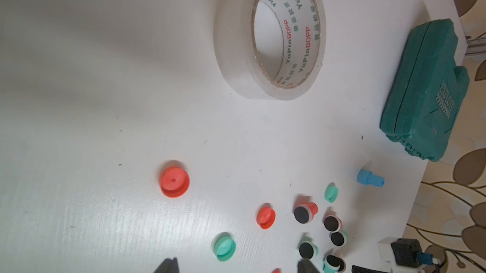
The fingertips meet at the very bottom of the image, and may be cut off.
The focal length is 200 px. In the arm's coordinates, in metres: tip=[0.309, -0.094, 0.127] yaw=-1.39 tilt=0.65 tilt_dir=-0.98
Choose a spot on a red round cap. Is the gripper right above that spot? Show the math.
Red round cap: at (175, 180)
Going straight down, the gripper lands at: (168, 191)
Gap right in the image ≈ 0.007 m
Gap up in the image ≈ 0.008 m
Image right, in the arm's axes = (cos(yaw), sin(yaw)) = (cos(-1.39), sin(-1.39)) = (0.180, -0.984)
Image up, in the arm's axes = (-sin(yaw), cos(yaw)) = (0.984, 0.180)
Move = gap right × image right + gap up × image up = 0.007 × (0.180, -0.984) + 0.008 × (0.984, 0.180) = (0.009, -0.005) m
Target = tip + move = (0.309, -0.094) + (0.009, -0.005) = (0.318, -0.099) m
Length of the move = √(0.009² + (-0.005)²) = 0.010 m
Lined up (within 0.02 m)? 0.010 < 0.02, so yes
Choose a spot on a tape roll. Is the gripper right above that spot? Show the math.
Tape roll: at (297, 56)
Going straight down, the gripper lands at: (168, 191)
Gap right in the image ≈ 0.132 m
Gap up in the image ≈ 0.117 m
Image right, in the arm's axes = (cos(yaw), sin(yaw)) = (cos(-1.39), sin(-1.39)) = (0.180, -0.984)
Image up, in the arm's axes = (-sin(yaw), cos(yaw)) = (0.984, 0.180)
Move = gap right × image right + gap up × image up = 0.132 × (0.180, -0.984) + 0.117 × (0.984, 0.180) = (0.139, -0.109) m
Target = tip + move = (0.309, -0.094) + (0.139, -0.109) = (0.448, -0.203) m
Length of the move = √(0.139² + (-0.109)²) = 0.177 m
Lined up (within 0.02 m)? 0.177 ≥ 0.02, so no
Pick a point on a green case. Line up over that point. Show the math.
Green case: at (431, 83)
Going straight down, the gripper lands at: (168, 191)
Gap right in the image ≈ 0.428 m
Gap up in the image ≈ 0.106 m
Image right, in the arm's axes = (cos(yaw), sin(yaw)) = (cos(-1.39), sin(-1.39)) = (0.180, -0.984)
Image up, in the arm's axes = (-sin(yaw), cos(yaw)) = (0.984, 0.180)
Move = gap right × image right + gap up × image up = 0.428 × (0.180, -0.984) + 0.106 × (0.984, 0.180) = (0.181, -0.402) m
Target = tip + move = (0.309, -0.094) + (0.181, -0.402) = (0.490, -0.496) m
Length of the move = √(0.181² + (-0.402)²) = 0.441 m
Lined up to begin with (within 0.02 m)? 0.441 ≥ 0.02, so no
